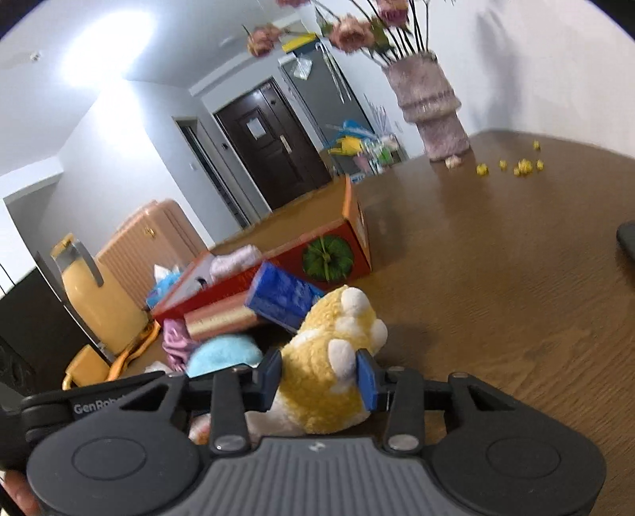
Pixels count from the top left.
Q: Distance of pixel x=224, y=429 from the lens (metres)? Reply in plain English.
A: In this image, the depth of pixel x=224, y=429 is roughly 0.061 metres.
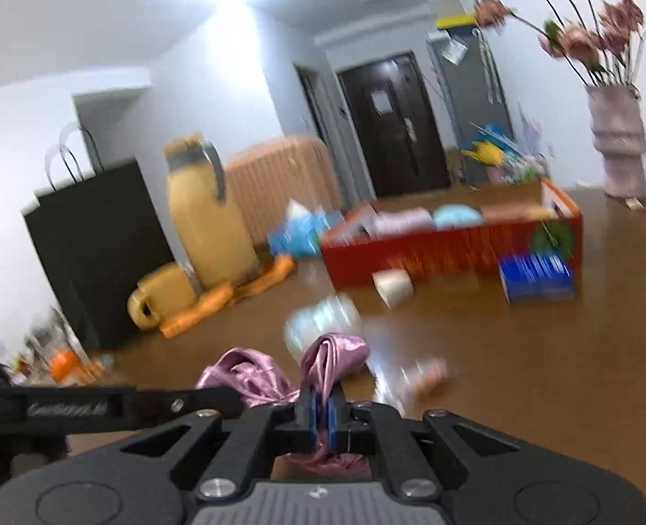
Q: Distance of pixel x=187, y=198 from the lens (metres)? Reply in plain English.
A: In this image, the depth of pixel x=187, y=198 is roughly 0.627 metres.
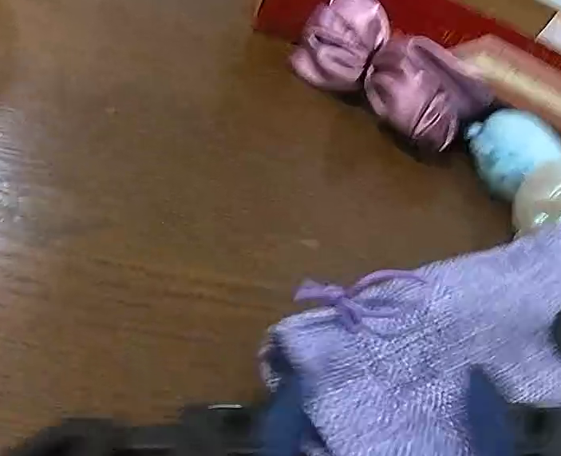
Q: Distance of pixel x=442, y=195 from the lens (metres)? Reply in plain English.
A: In this image, the depth of pixel x=442, y=195 is roughly 0.297 metres.
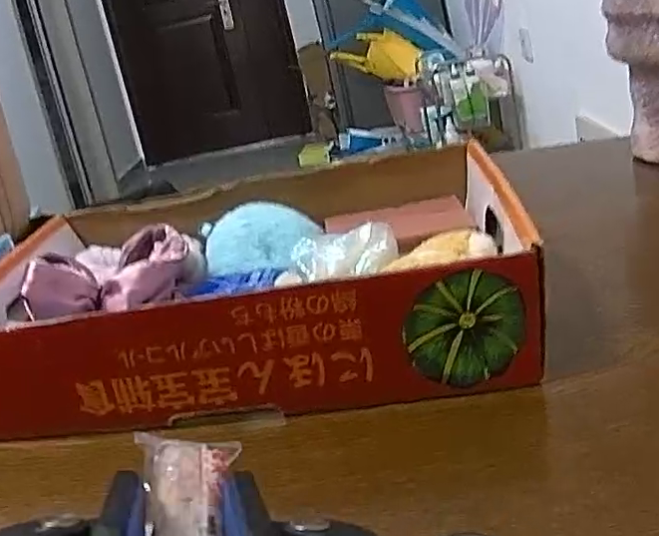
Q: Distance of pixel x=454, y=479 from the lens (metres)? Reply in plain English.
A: In this image, the depth of pixel x=454, y=479 is roughly 0.296 metres.
